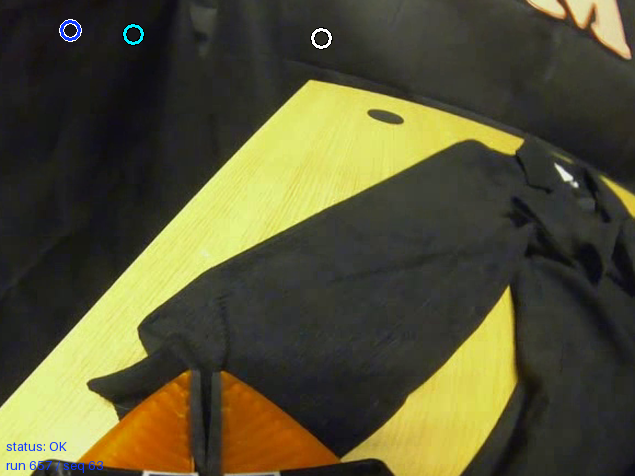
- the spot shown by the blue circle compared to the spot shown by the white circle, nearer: spot shown by the blue circle
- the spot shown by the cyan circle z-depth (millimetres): 373
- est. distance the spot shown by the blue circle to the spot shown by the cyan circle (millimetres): 141
